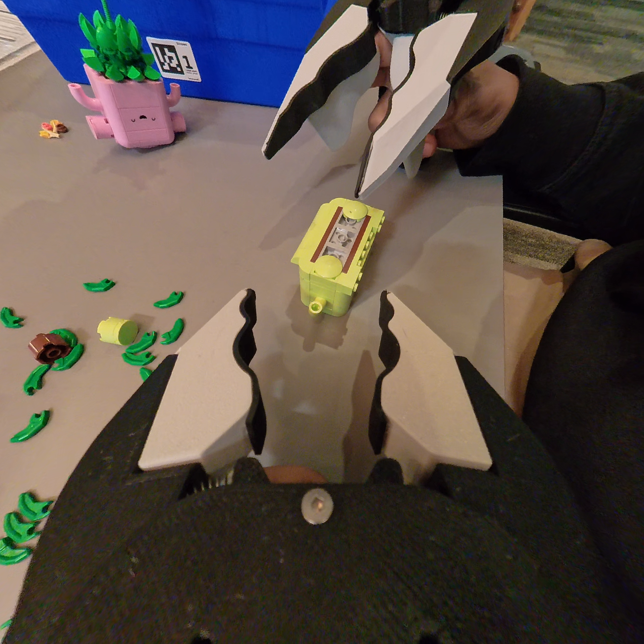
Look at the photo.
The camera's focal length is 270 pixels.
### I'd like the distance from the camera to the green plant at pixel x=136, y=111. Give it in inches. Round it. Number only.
9

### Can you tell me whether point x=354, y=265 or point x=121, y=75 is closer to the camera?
point x=354, y=265

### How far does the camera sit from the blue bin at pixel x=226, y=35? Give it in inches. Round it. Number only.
9

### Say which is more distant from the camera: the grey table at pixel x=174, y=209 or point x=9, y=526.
grey table at pixel x=174, y=209

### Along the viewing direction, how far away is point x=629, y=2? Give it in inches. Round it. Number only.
92

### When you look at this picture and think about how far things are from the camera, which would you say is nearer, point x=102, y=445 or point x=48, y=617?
point x=48, y=617

